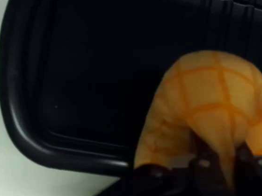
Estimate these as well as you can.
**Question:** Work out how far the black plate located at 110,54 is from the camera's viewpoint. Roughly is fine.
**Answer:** approximately 24 cm

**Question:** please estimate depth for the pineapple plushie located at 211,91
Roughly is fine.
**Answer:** approximately 16 cm

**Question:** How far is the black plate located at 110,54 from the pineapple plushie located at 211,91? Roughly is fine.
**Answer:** approximately 10 cm

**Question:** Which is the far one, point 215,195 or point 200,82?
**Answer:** point 200,82

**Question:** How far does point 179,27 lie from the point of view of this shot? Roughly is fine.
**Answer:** approximately 24 cm

